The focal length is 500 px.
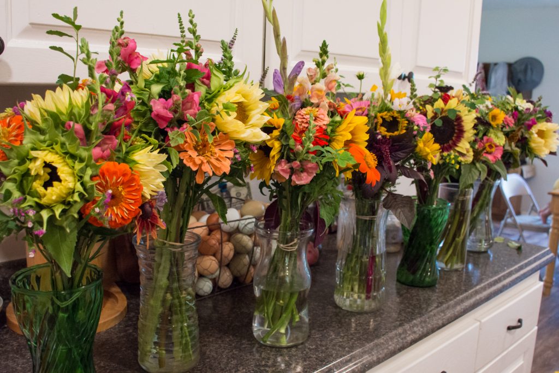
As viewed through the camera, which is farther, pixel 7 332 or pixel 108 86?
pixel 7 332

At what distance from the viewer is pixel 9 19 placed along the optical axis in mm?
755

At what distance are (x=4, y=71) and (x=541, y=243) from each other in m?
5.21

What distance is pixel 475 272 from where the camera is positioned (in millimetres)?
1346

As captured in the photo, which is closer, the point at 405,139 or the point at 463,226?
the point at 405,139

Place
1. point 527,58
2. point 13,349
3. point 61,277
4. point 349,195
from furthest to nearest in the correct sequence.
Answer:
point 527,58
point 349,195
point 13,349
point 61,277

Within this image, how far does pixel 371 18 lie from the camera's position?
132cm

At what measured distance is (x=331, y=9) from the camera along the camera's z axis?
1.22 m

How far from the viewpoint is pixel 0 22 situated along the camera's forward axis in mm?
744

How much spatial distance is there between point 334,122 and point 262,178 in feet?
0.49

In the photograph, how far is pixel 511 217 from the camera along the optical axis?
4520 millimetres

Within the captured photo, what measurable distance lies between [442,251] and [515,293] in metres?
0.26

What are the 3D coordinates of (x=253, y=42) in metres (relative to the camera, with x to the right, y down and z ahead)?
(-0.06, -0.31, 1.07)

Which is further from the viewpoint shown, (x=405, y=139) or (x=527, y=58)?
(x=527, y=58)

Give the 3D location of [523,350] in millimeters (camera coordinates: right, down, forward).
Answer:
(738, 495, 1508)

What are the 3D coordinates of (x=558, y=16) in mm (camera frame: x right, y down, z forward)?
(3187, -1948, 5707)

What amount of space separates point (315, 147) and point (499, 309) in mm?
855

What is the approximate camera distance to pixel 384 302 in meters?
1.13

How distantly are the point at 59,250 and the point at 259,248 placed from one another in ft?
2.18

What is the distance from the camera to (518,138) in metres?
1.41

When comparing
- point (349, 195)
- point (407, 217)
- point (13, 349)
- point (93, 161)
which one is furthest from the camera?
point (349, 195)

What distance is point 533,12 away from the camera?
19.2 ft

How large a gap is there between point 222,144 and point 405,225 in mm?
548
